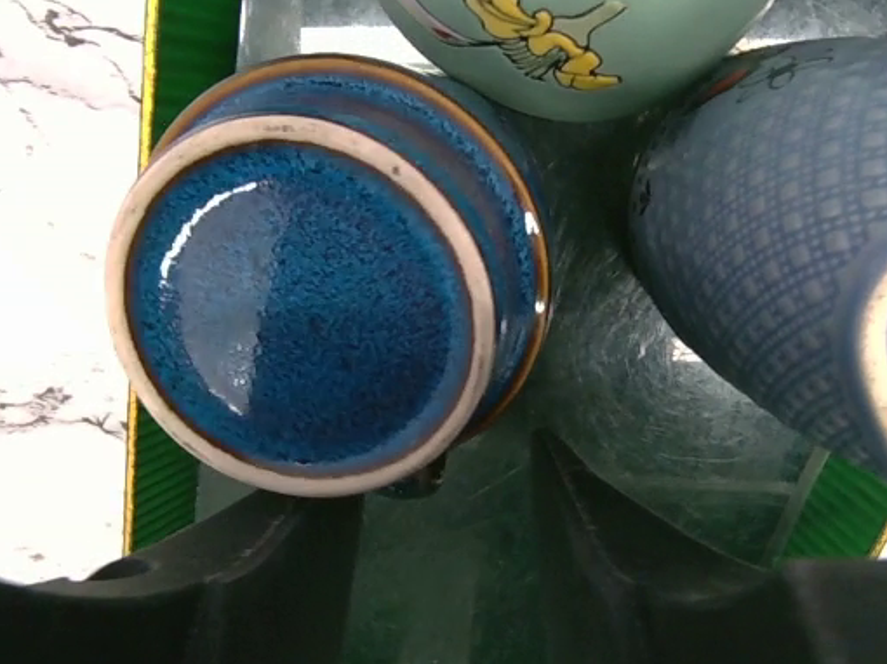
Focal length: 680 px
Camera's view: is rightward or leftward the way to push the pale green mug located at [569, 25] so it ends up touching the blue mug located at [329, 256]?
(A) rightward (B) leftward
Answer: B
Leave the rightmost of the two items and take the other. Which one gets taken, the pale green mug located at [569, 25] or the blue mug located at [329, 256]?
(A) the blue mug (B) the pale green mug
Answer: A
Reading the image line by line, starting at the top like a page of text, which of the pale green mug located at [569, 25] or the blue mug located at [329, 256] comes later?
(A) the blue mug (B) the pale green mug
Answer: A
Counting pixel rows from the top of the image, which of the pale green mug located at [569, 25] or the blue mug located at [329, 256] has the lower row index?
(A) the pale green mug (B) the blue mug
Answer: A
